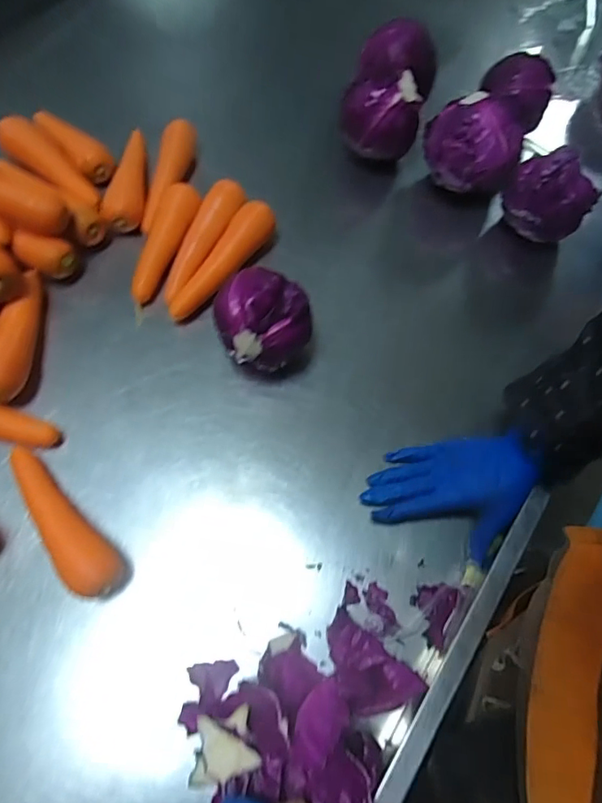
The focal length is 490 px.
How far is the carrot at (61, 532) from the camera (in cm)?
48.5
